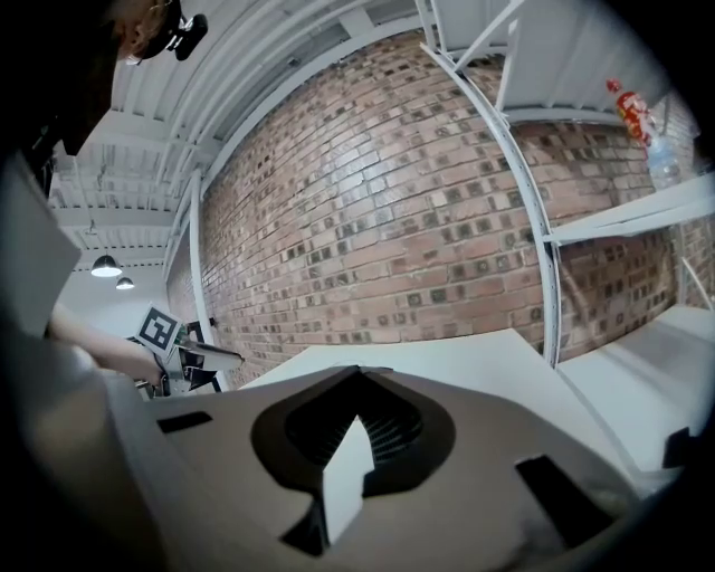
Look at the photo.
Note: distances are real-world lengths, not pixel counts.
The distance separating pixel (288, 235) and pixel (397, 242) is roughly 20.8 inches.
The distance separating pixel (439, 291) and pixel (257, 332) is roughly 42.4 inches.
The distance separating pixel (486, 389) and pixel (230, 299) is roughly 60.0 inches.
